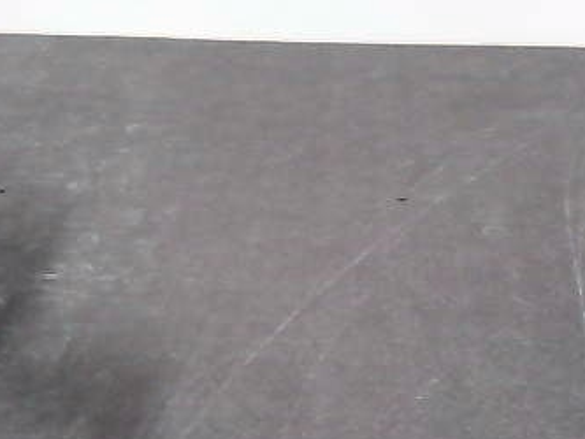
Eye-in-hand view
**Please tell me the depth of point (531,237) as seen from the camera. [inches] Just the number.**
16

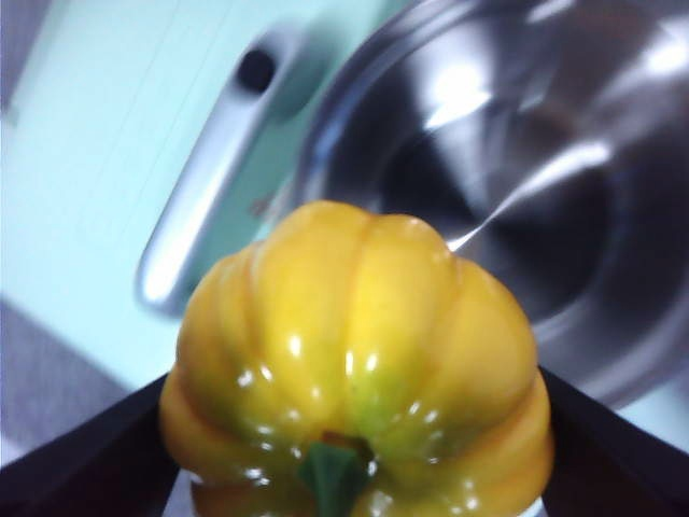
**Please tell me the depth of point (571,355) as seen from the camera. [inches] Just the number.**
7

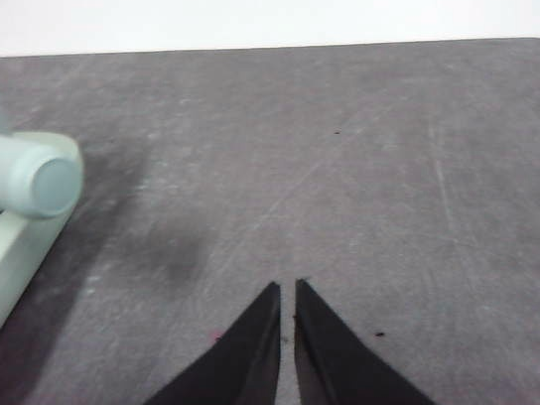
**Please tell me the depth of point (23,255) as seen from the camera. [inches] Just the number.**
10

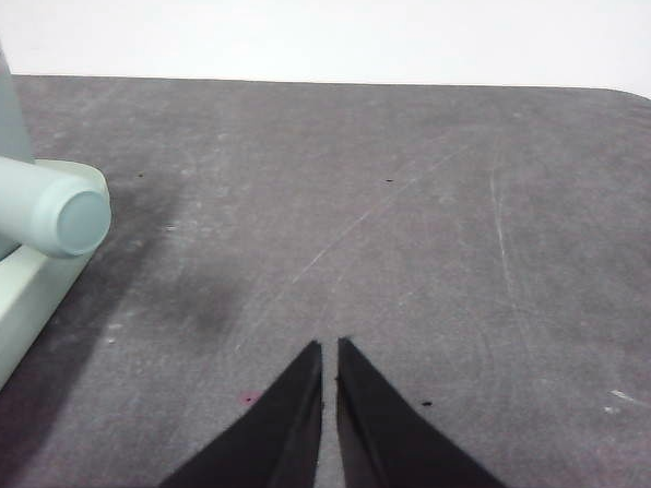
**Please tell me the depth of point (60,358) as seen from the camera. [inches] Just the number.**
11

